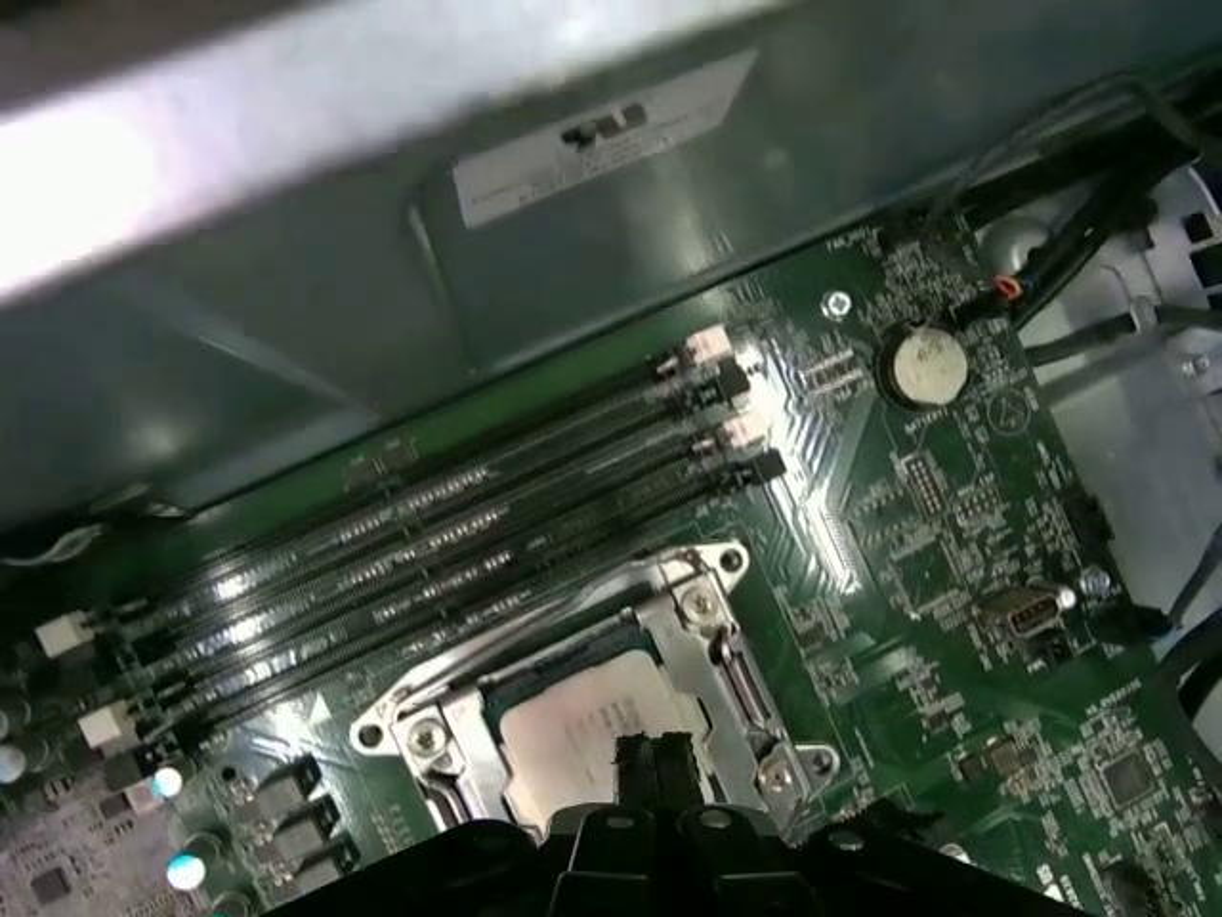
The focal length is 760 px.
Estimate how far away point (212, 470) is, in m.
0.158
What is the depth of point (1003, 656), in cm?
19.5
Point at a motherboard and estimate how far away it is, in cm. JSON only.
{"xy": [783, 524], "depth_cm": 18.8}
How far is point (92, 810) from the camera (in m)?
0.166
